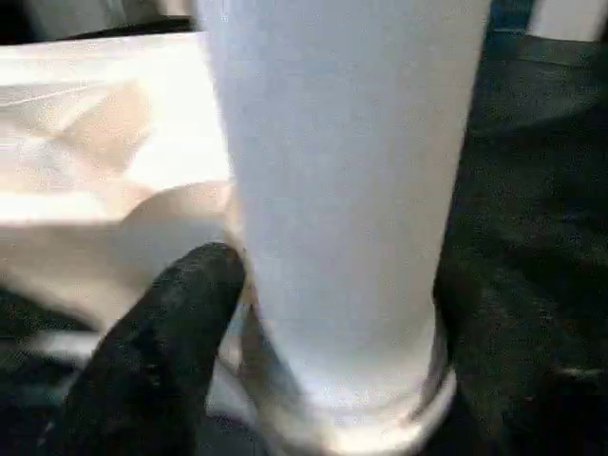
Camera-to-point at <470, 207> range (m)? approx. 0.217 m
What's the camera depth reading for the point at <559, 286> (m)? approx. 0.167 m
Depth estimate for the point at <497, 395>, please. Measure in m. approx. 0.071 m
Tell me the distance from the viewpoint to the point at <516, 392>. Measure in m. approx. 0.067 m
